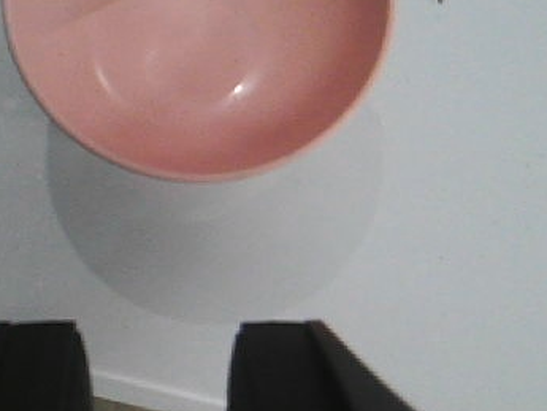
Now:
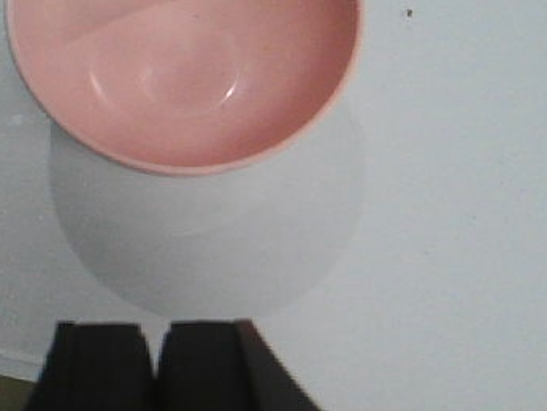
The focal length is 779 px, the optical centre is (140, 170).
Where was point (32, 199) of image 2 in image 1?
[28, 190]
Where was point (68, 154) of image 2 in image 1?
[68, 143]
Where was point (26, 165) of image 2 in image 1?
[22, 154]
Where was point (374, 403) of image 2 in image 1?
out of view
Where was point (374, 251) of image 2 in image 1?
[388, 258]
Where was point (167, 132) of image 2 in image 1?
[173, 124]
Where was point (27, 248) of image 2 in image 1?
[22, 243]
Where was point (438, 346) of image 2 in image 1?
[449, 361]
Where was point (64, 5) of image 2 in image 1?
out of view
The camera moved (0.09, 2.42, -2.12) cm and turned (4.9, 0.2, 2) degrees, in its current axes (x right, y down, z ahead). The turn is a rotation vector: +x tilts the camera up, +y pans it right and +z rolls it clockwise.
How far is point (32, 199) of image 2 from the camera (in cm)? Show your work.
In image 1: (28, 190)
Lens distortion: small
Without the rotation = (28, 190) rotated by (-4.9, -0.2, -2) degrees = (26, 261)
Disparity in y = 261 − 199 = 62 px
Pixels from centre = 261 − 170 = 91 px
Depth = (focal length × move down − pixels from centre × move ahead) ÷ disparity = (779 × 2.42 − 91 × (-2.12)) ÷ 62 = (1885.18 − (-192.92)) ÷ 62 = 2078.1 ÷ 62 = 33.5 cm
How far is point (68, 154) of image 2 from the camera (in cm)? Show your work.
In image 1: (68, 143)
Lens distortion: small
Without the rotation = (68, 143) rotated by (-4.9, -0.2, -2) degrees = (65, 212)
Disparity in y = 212 − 154 = 58 px
Pixels from centre = 212 − 170 = 42 px
Depth = (focal length × move down − pixels from centre × move ahead) ÷ disparity = (779 × 2.42 − 42 × (-2.12)) ÷ 58 = (1885.18 − (-89.04)) ÷ 58 = 1974.22 ÷ 58 = 34.0 cm
